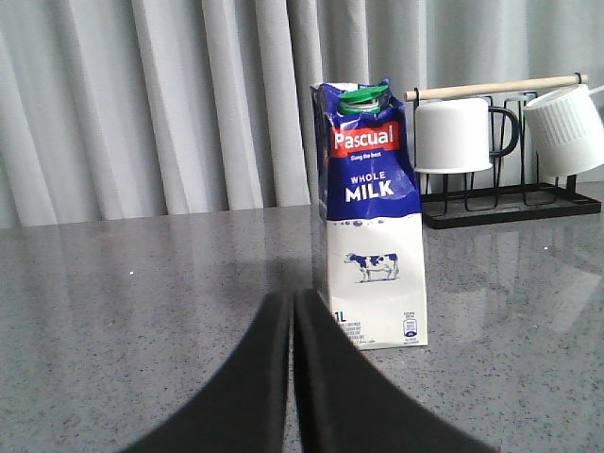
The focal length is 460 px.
What depth would a depth sensor at the camera report for pixel [276, 321]? Give it in centimeters.
Answer:
9.7 cm
Say how far pixel [293, 211] is from pixel [110, 427]. Give it in centimeters.
Answer:
48.2 cm
how far away is pixel [110, 427] from the camera in this shot
Give it in centimeters.
Answer:
30.1 cm
Pixel [254, 44] is how far from the camera? Give it in centimeters.
Answer:
74.5 cm
Tell me the distance from the viewpoint to pixel [507, 278]. Give it in centimeters.
Answer:
45.5 cm
